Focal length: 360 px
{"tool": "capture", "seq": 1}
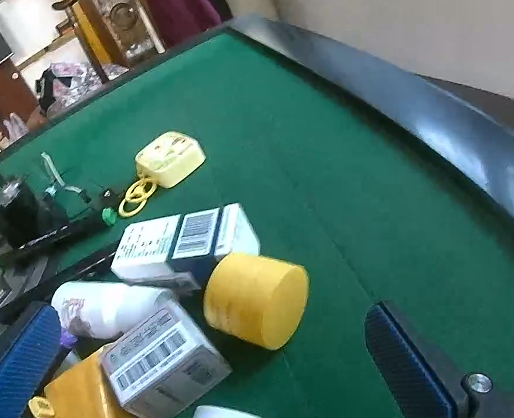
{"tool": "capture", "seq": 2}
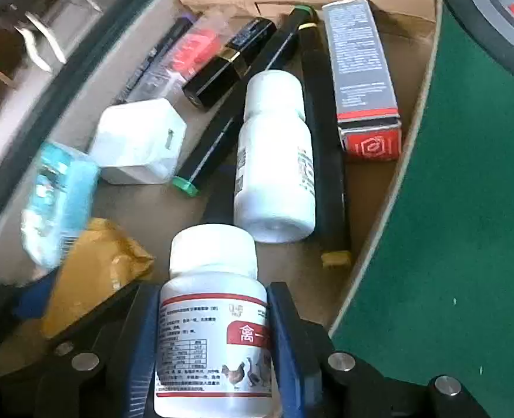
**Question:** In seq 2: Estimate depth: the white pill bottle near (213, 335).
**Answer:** 4 inches.

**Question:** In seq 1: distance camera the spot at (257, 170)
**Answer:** 11 inches.

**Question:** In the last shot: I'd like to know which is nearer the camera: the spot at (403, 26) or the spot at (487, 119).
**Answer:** The spot at (487, 119).

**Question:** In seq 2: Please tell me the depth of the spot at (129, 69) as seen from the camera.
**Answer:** 9 inches.

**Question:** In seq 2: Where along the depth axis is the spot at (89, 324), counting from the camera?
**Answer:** 5 inches.

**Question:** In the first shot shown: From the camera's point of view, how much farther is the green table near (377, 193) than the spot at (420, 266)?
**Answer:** 2 inches.

